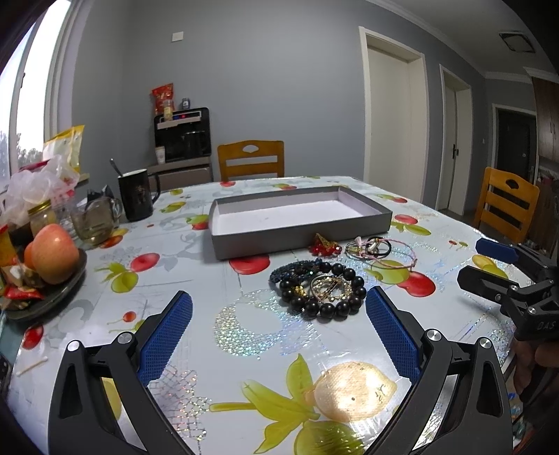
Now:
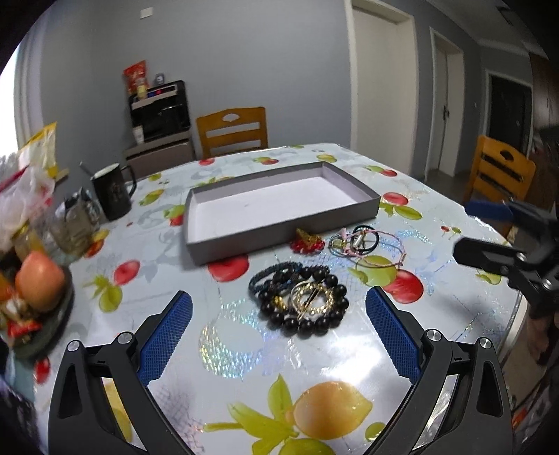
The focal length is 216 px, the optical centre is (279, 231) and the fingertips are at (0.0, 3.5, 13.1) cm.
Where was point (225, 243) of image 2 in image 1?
[247, 242]
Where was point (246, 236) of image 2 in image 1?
[268, 235]
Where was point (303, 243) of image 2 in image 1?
[322, 247]
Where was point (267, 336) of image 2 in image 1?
[286, 320]
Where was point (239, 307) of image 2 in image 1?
[259, 295]
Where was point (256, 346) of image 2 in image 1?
[275, 328]
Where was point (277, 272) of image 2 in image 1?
[298, 266]
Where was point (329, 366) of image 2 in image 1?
[350, 348]
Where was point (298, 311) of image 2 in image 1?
[318, 297]
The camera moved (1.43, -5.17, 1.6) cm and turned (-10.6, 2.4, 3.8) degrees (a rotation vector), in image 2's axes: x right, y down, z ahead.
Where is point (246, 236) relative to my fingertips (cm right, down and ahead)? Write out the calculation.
In image 1: (268, 235)
Lens distortion: small
Without the rotation = (268, 235) rotated by (10.6, -2.4, -3.8) degrees = (258, 196)
Disparity in y = 196 − 236 = -40 px
Pixels from centre = 196 − 231 = -35 px
Depth = (focal length × move down − pixels from centre × move ahead) ÷ disparity = (216 × (-5.17) − (-35) × 1.6) ÷ (-40) = (-1116.72 − (-56)) ÷ (-40) = -1060.72 ÷ (-40) = 26.5 cm
Right of the camera = (x − centre x) × depth ÷ focal length = (246 − 279) × 26.5 ÷ 216 = -4.0 cm
Down from the camera = (y − centre y) × depth ÷ focal length = (236 − 231) × 26.5 ÷ 216 = 0.6 cm
From the fingertips = (right, down, depth) − fingertips = (-4.0, 0.6, 26.5) − (0.0, 3.5, 13.1) = (-4.0, -2.9, 13.4) cm
If I closed now, would that point be between the fingertips? no
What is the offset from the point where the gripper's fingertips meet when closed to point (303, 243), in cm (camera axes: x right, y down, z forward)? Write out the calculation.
In image 1: (322, 247)
Lens distortion: small
Without the rotation = (322, 247) rotated by (10.6, -2.4, -3.8) degrees = (312, 204)
Disparity in y = 204 − 243 = -39 px
Pixels from centre = 204 − 231 = -27 px
Depth = (focal length × move down − pixels from centre × move ahead) ÷ disparity = (216 × (-5.17) − (-27) × 1.6) ÷ (-39) = (-1116.72 − (-43.2)) ÷ (-39) = -1073.52 ÷ (-39) = 27.5 cm
Right of the camera = (x − centre x) × depth ÷ focal length = (303 − 279) × 27.5 ÷ 216 = 3.1 cm
Down from the camera = (y − centre y) × depth ÷ focal length = (243 − 231) × 27.5 ÷ 216 = 1.5 cm
From the fingertips = (right, down, depth) − fingertips = (3.1, 1.5, 27.5) − (0.0, 3.5, 13.1) = (3.1, -2.0, 14.4) cm
If I closed now, would that point be between the fingertips? no
